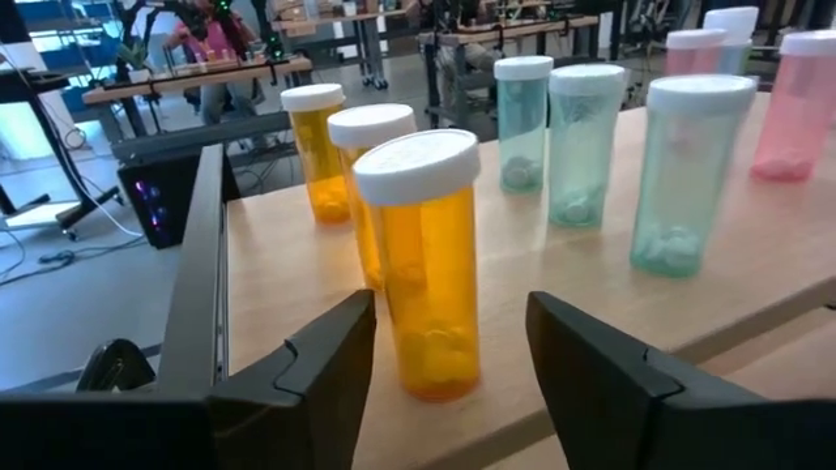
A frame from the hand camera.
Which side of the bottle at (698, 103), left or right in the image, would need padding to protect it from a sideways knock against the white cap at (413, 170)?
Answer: left
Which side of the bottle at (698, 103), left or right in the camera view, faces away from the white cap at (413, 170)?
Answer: right
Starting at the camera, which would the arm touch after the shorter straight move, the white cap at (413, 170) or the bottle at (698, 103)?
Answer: the white cap
